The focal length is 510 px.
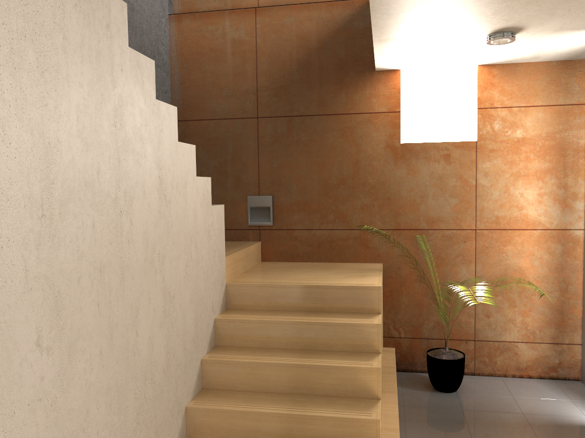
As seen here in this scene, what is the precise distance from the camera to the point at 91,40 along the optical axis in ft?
6.22

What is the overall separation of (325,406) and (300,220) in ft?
6.26

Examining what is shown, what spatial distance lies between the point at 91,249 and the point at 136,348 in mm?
573

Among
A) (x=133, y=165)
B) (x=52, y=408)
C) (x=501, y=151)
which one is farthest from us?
(x=501, y=151)

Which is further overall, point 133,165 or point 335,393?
point 335,393

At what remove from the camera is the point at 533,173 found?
4.00 metres

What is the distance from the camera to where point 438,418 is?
3420mm

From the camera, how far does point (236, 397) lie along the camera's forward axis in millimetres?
2882

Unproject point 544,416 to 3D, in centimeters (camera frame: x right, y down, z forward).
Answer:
(171, 134, 344)

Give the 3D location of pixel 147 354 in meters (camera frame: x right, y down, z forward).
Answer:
(-0.67, 0.62, 2.33)

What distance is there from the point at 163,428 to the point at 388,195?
256 centimetres

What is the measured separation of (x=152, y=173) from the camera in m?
2.39

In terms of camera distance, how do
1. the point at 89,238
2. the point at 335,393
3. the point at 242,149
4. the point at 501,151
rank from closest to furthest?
the point at 89,238
the point at 335,393
the point at 501,151
the point at 242,149

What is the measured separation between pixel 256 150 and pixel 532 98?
2260 mm

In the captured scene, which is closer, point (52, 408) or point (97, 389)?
point (52, 408)

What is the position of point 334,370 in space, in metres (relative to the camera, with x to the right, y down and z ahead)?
(0.24, 0.86, 2.86)

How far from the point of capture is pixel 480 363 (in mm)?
4168

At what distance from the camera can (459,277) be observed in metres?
4.16

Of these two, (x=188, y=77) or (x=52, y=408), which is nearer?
(x=52, y=408)

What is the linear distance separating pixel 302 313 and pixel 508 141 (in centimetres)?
218

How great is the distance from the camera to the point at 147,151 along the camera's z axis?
2.34 m

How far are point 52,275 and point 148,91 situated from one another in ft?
3.42

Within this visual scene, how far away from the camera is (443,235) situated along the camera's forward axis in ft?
13.6
